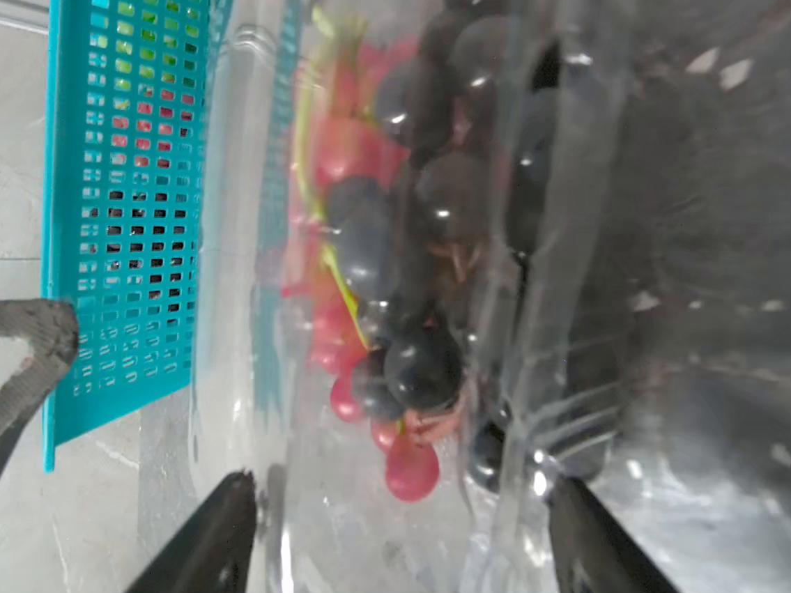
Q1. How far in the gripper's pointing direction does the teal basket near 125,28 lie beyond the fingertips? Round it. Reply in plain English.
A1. The forward distance from the fingertips along the gripper's axis to the teal basket near 125,28 is 0.24 m.

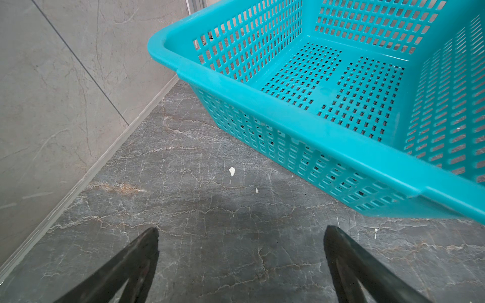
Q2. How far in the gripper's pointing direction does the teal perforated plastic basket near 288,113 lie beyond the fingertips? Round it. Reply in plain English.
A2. The forward distance from the fingertips along the gripper's axis to the teal perforated plastic basket near 288,113 is 0.02 m.

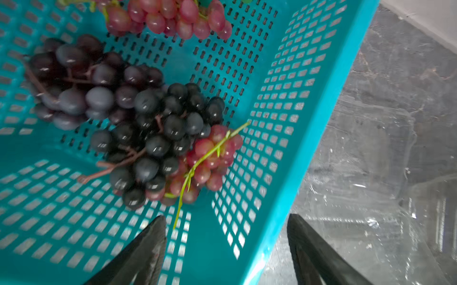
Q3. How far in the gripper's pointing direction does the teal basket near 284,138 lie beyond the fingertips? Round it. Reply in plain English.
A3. The forward distance from the fingertips along the gripper's axis to the teal basket near 284,138 is 0.06 m.

